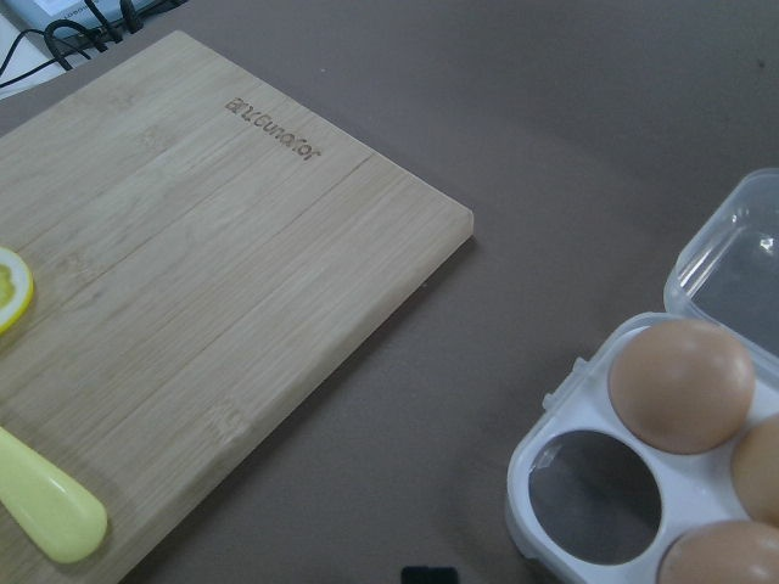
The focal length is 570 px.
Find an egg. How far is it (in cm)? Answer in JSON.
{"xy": [683, 376], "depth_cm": 17.5}
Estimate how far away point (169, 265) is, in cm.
26.0
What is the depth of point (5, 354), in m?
0.241
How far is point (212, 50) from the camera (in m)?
0.346
